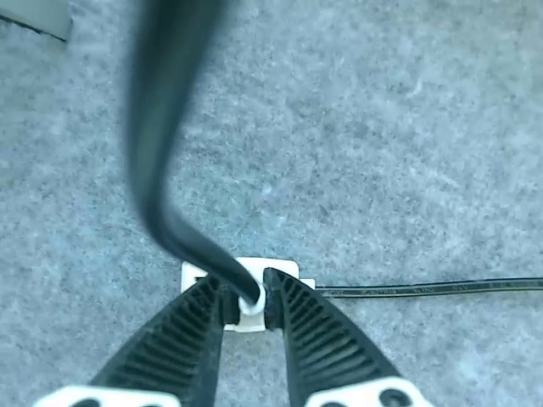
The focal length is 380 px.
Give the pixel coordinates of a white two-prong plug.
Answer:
[199, 274]

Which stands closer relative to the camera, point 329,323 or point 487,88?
point 329,323

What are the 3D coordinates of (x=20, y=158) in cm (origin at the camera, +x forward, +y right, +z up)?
(18.8, -12.8, 2.3)

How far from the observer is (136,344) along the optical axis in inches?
3.45

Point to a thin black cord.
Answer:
(423, 288)

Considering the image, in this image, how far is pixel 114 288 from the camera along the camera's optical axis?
0.590 feet

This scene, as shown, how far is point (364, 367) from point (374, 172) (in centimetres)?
10.6

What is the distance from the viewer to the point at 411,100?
177 millimetres

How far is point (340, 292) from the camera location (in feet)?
0.565

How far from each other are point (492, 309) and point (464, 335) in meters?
0.016

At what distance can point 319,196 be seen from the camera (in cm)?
17.6

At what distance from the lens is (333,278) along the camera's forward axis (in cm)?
17.3

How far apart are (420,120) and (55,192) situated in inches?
6.93

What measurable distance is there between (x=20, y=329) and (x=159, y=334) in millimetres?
133

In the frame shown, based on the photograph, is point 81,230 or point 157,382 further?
point 81,230

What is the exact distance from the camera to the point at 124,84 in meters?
0.187

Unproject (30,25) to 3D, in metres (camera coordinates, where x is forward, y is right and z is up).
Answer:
(0.193, -0.127, 0.091)

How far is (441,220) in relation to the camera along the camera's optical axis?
0.171 m

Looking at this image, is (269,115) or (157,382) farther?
(269,115)
